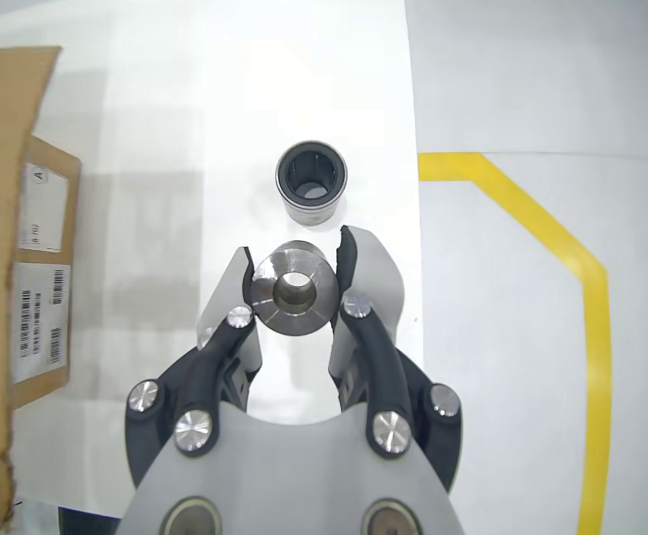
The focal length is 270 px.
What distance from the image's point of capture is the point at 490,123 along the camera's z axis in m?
0.893

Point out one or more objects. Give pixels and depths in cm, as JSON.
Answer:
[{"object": "table", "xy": [292, 80], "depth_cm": 25.1}, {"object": "steel sleeve", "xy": [294, 294], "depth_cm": 10.5}]

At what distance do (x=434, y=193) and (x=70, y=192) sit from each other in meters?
0.913

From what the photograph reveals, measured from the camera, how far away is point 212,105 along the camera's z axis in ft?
0.816

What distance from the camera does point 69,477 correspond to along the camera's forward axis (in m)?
0.239

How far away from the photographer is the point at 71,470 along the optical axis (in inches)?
9.42

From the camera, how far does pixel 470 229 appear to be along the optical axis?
2.869ft

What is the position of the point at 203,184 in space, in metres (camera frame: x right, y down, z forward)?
(-0.122, -0.083, 0.248)

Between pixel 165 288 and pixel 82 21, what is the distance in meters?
0.341

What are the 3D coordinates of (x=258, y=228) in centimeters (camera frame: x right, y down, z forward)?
(-6.6, -3.8, 25.0)

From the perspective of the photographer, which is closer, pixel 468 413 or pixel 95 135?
pixel 95 135

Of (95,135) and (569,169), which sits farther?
(569,169)

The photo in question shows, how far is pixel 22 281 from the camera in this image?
7.31 inches

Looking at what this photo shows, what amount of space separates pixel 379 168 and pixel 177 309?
0.240m

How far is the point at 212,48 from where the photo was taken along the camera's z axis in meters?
0.249

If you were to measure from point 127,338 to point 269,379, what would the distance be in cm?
14.7

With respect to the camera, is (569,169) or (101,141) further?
(569,169)

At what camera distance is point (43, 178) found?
19.6 centimetres
